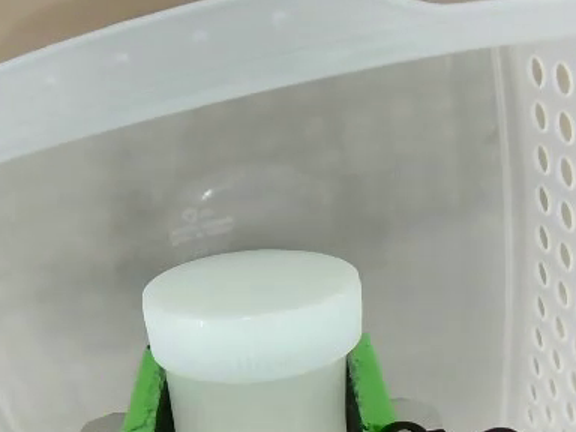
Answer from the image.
Input: Looking at this photo, what's the depth of the frosted flask at pixel (251, 312)? In mm, please.
Output: 117
Input: How far does the spot at pixel (179, 411) lie from the point of view of this shot? In mm, please.
Output: 124
Input: Work out how far the spot at pixel (359, 161) is from the camera's viewpoint. In mm, please.
Output: 148
Input: Camera-to-spot at pixel (389, 176) range? In mm, please.
Output: 150
